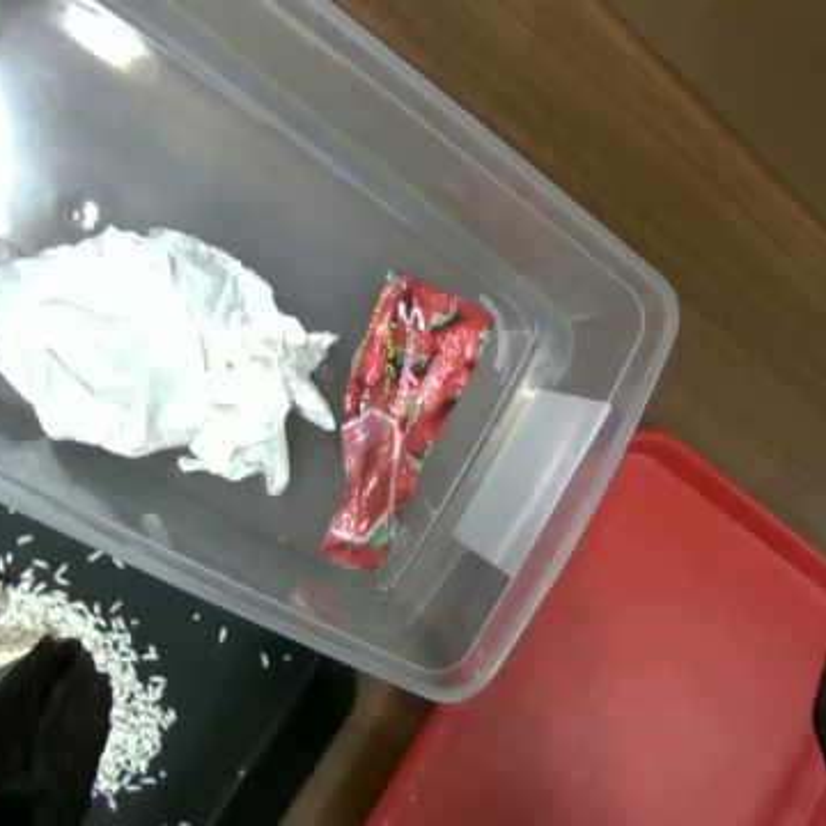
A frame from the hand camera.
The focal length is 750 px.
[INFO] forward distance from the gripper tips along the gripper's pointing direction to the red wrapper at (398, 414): 24 cm
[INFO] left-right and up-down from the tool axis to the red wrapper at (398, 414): 3 cm left, then 8 cm down
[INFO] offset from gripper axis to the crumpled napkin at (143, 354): 12 cm left, then 4 cm down
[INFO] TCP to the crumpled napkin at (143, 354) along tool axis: 20 cm
